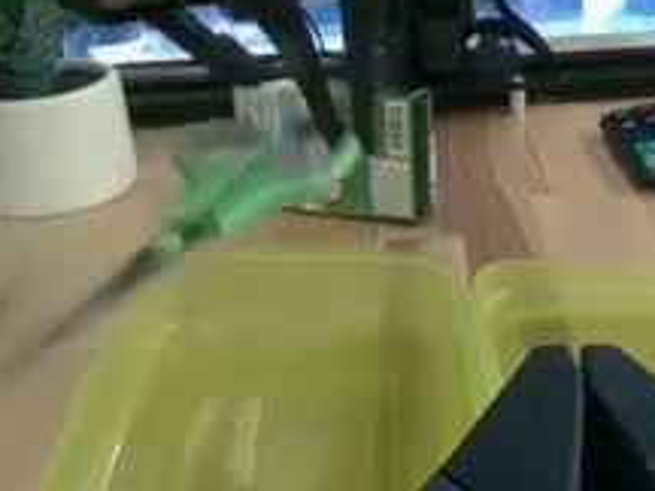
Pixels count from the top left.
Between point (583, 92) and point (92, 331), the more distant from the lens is point (583, 92).
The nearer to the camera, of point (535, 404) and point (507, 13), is point (535, 404).
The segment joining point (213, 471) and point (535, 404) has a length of thirty-one centimetres.
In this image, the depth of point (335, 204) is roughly fifty-nine centimetres.
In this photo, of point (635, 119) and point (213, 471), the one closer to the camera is point (213, 471).
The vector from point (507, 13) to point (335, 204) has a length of twenty-seven centimetres.
